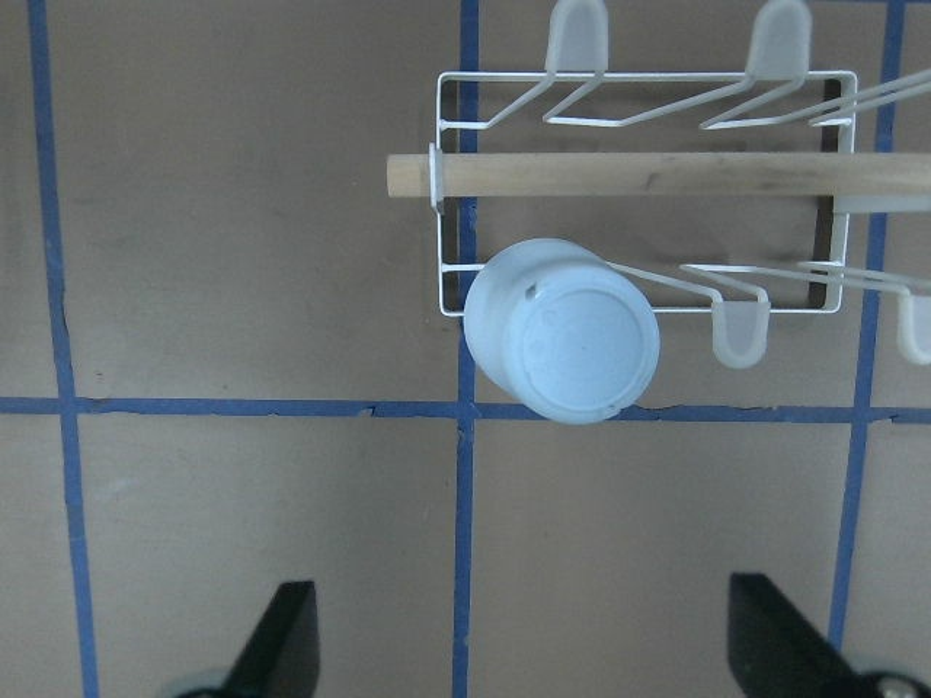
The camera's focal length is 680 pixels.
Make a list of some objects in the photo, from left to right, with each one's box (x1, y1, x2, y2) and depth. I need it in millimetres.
1. wooden dowel: [387, 153, 931, 198]; 214 mm
2. white wire rack: [426, 0, 931, 368]; 225 mm

